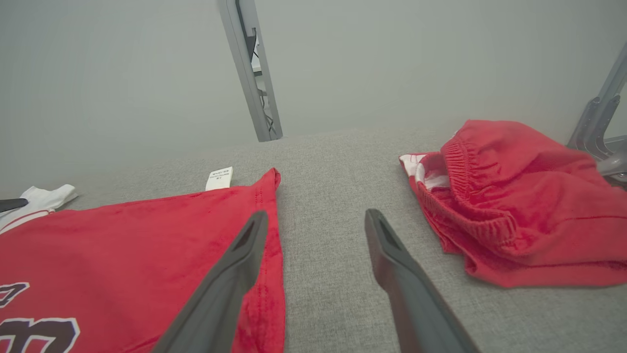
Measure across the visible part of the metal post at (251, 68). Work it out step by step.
Real size ≈ 7.6 cm
Endpoints: (237, 72), (268, 65)
Size in pixels = sqrt((268 - 237)^2 + (72 - 65)^2) = 32 px
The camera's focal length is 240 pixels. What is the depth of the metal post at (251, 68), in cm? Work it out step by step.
Distance = focal length * real size / size in pixels = 240 * 7.6 / 32 = 57.0 cm
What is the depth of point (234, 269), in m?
0.073
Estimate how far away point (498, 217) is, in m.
0.144
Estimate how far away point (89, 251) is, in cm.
20.3
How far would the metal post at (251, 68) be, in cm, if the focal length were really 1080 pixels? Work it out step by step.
Distance = focal length * real size / size in pixels = 1080 * 7.6 / 32 = 256.5 cm
